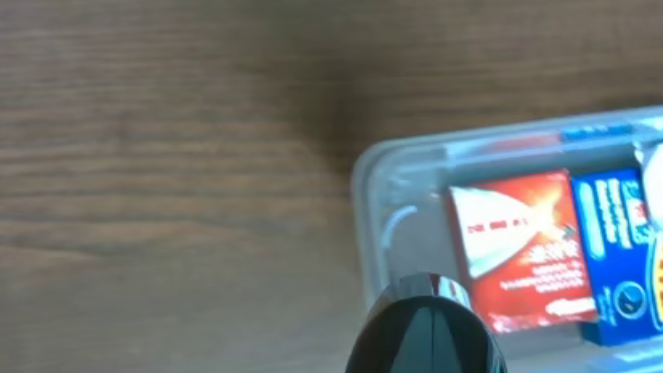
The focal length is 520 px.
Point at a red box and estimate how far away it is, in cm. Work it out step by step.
Position in the image: (520, 240)
Edges: (508, 179), (537, 325)
Size in the image = √((537 - 508)² + (325 - 179)²) = 149 px
Real size ≈ 8.3 cm
Depth = focal length · real size / size in the image = 520 · 8.3 / 149 = 29.0 cm
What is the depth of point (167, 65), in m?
0.313
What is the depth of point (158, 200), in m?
0.304
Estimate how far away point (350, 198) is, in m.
0.320
